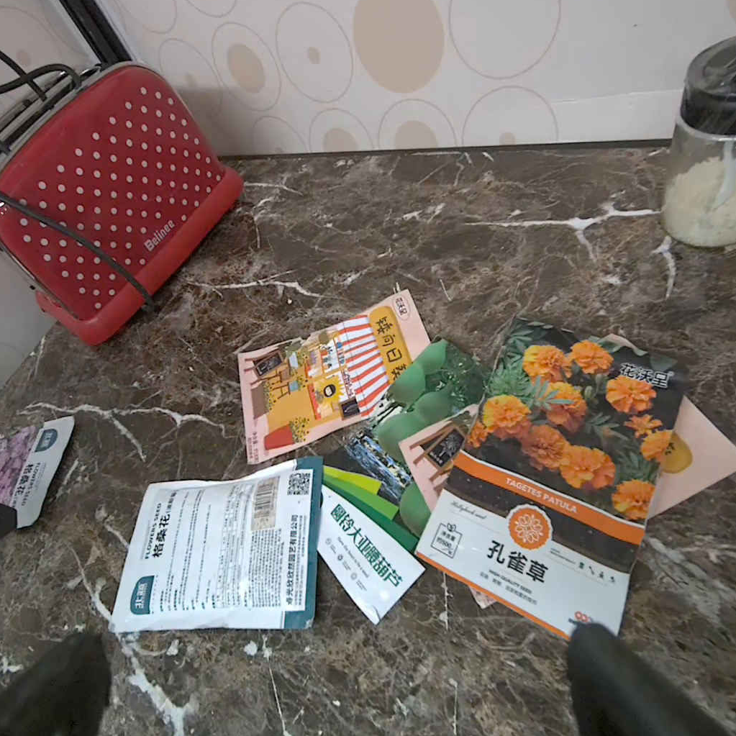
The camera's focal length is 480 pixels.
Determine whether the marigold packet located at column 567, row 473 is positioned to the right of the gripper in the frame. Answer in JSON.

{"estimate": true}

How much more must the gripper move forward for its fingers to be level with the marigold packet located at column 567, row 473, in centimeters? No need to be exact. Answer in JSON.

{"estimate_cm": 18}

